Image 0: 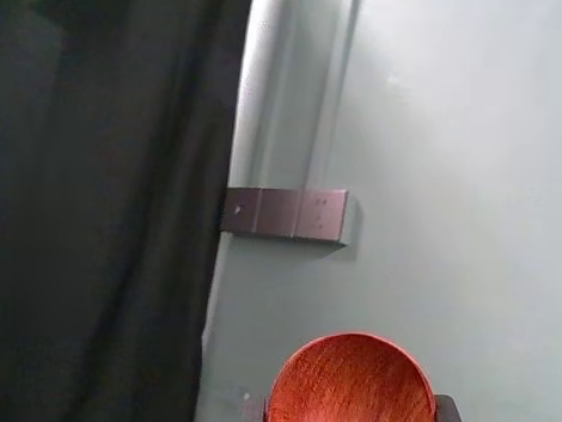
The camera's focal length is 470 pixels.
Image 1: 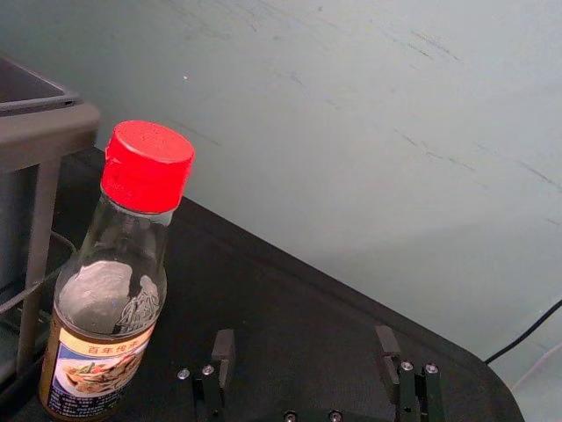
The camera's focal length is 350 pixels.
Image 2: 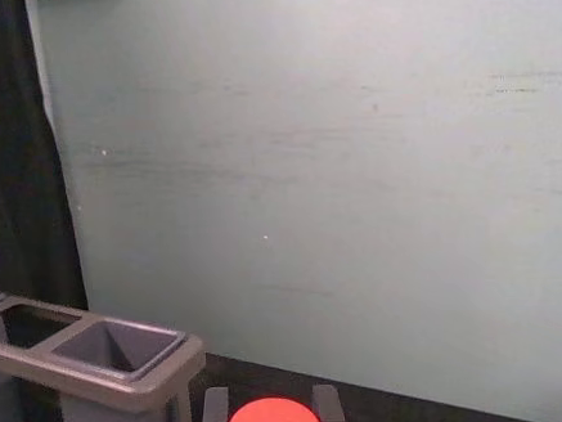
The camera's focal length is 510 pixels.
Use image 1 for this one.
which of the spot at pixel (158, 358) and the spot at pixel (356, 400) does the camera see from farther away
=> the spot at pixel (356, 400)
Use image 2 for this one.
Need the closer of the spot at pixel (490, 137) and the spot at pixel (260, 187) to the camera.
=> the spot at pixel (490, 137)
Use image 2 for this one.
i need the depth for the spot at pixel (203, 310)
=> 937 mm
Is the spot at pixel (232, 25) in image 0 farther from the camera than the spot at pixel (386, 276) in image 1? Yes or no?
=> yes
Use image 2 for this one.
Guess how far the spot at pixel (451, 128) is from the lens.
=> 690 mm
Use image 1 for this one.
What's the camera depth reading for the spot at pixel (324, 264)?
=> 753 mm
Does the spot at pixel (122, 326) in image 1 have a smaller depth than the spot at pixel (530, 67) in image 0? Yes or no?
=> yes
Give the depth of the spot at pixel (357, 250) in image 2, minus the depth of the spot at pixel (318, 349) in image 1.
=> 477 mm
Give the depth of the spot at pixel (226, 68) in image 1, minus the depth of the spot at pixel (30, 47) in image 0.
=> -108 mm
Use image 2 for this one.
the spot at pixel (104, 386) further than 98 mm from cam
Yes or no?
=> yes
